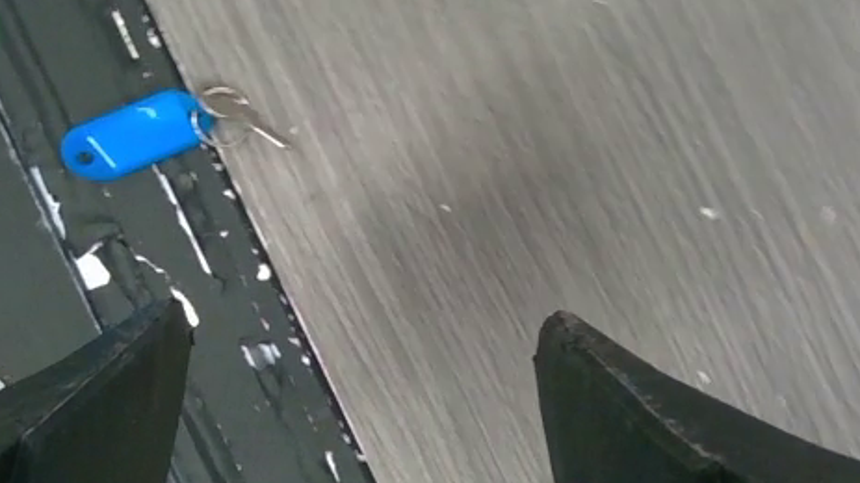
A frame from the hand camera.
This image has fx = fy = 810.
Measuring the gap starting at the blue tag seen at (140, 132) and ending at the gripper, which direction would the ruler point, from the camera's view, right or left?
right

To slide the silver key seen at (223, 101) toward the centre of the photo, which side of it should I push, right or left?
left

To put the silver key seen at (223, 101) at the image centre by sliding the object itself, should it move right or left?
right

